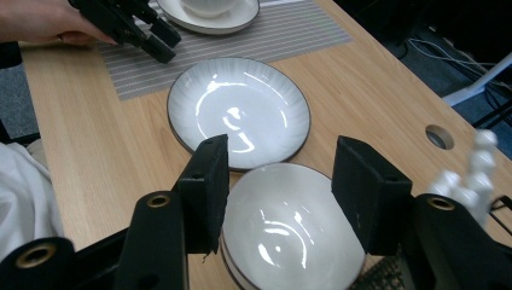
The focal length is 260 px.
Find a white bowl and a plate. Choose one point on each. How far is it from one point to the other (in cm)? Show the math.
White bowl: at (292, 249), depth: about 22.4 cm
Plate: at (236, 99), depth: about 36.7 cm
Difference across the image: about 16.3 cm
Depth difference = 36.7 - 22.4 = 14.3 cm
Straight-line distance = sqrt(difference across the image^2 + depth difference^2) = sqrt(16.3^2 + 14.3^2) = 21.7 cm
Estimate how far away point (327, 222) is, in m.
0.230
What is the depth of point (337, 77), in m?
0.456
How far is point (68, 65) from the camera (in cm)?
36.1
